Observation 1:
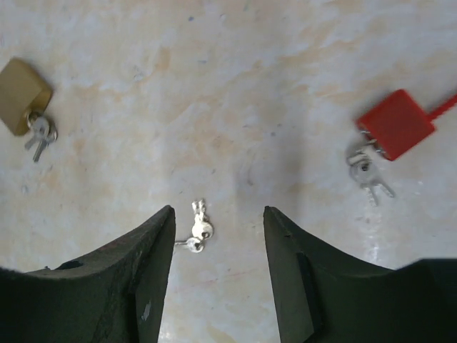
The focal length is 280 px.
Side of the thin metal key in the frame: right.
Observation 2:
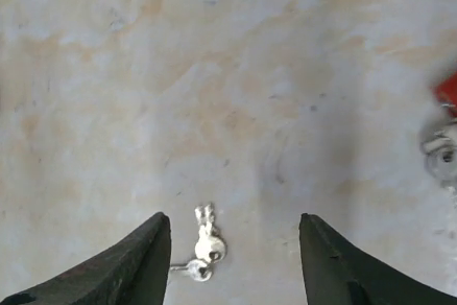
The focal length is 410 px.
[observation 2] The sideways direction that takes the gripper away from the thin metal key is left.
